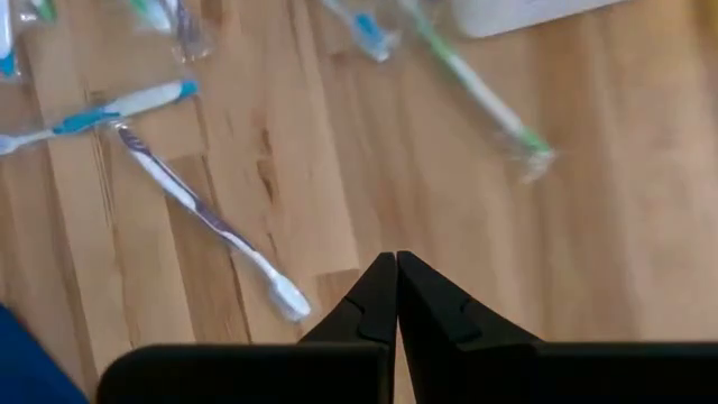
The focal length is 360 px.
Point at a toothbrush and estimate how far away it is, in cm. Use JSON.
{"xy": [287, 296], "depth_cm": 24.7}
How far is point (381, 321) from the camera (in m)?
0.064
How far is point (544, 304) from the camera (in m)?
0.226
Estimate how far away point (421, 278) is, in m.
0.084
